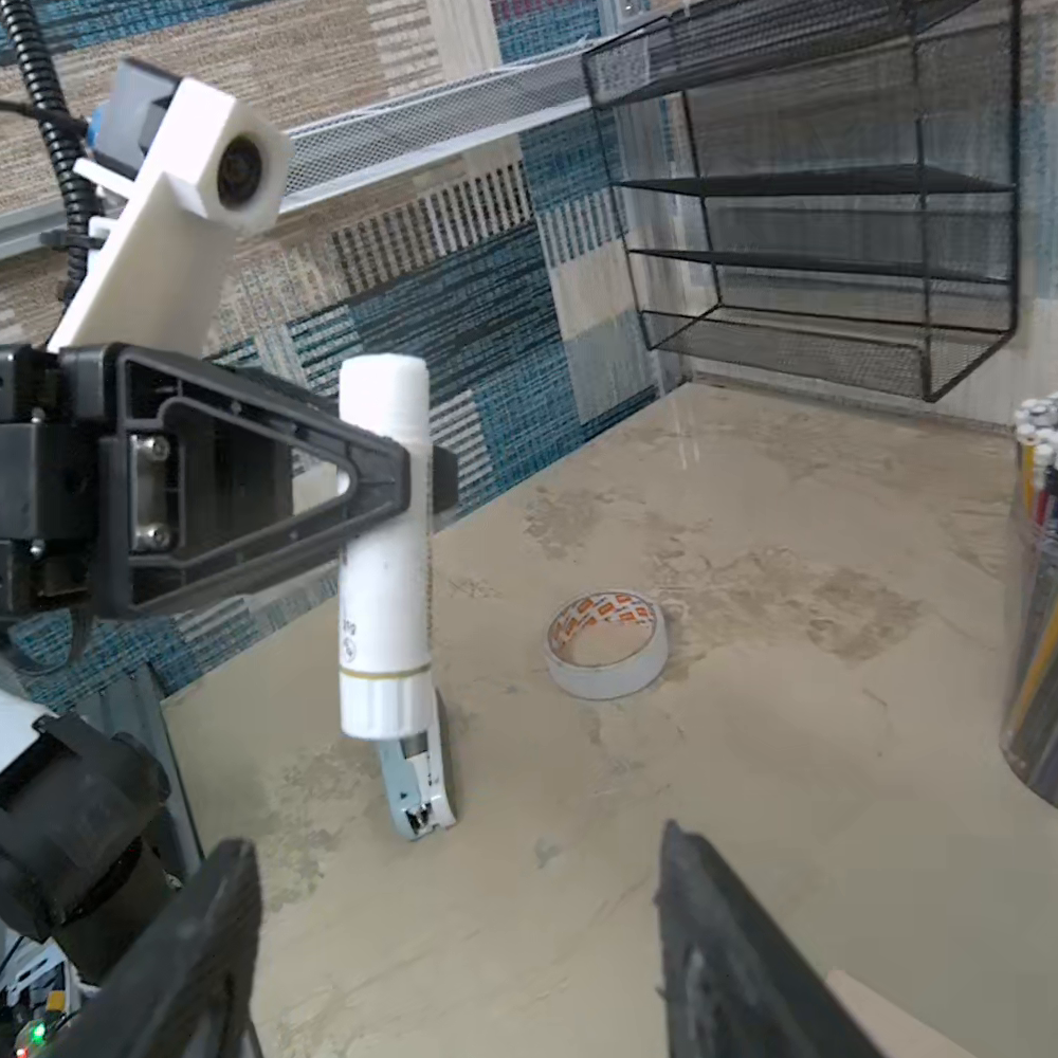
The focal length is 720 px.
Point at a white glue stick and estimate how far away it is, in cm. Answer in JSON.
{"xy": [384, 384], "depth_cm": 18.4}
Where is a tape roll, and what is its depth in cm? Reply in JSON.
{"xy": [617, 679], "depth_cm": 49.8}
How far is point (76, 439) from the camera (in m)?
0.182
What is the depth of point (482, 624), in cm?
62.0
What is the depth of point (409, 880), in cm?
42.9
